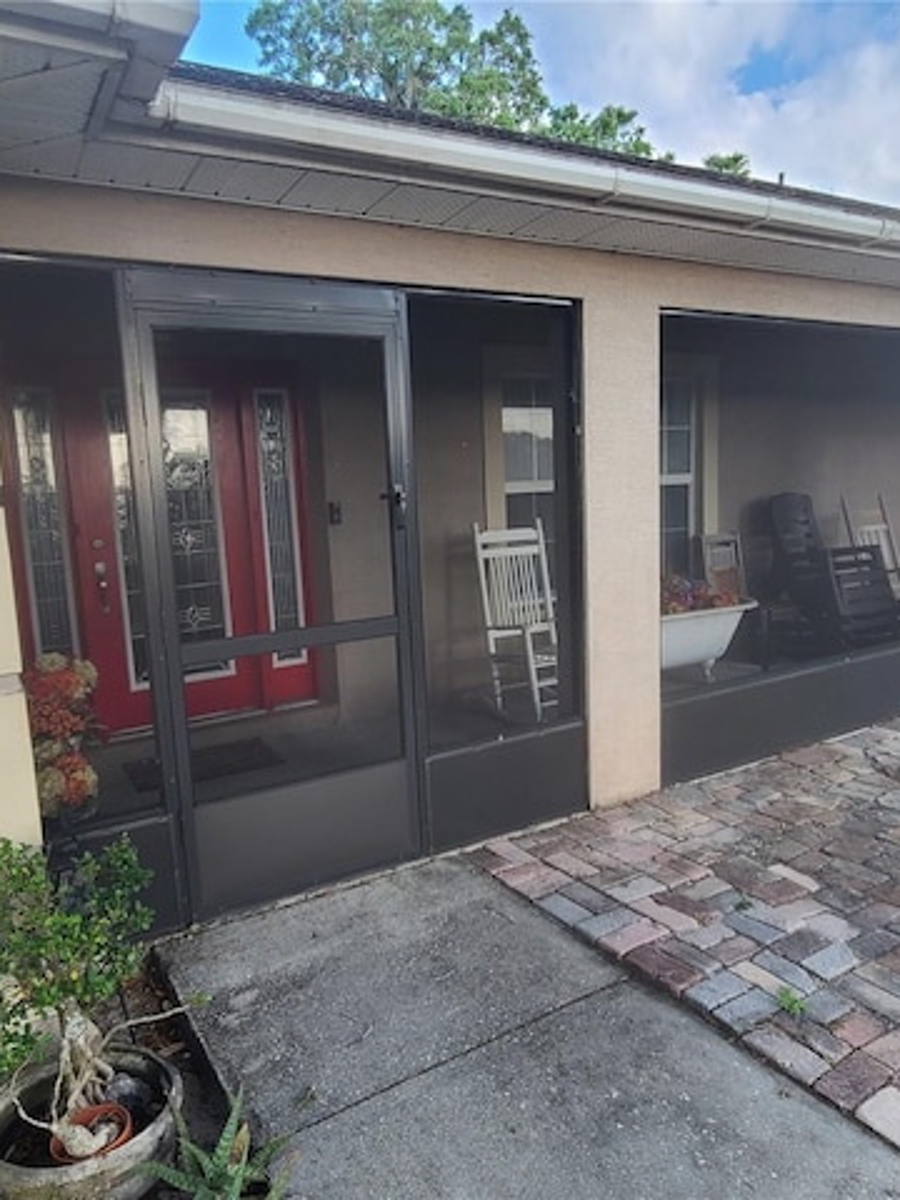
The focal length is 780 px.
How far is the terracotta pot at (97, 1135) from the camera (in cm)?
172.8
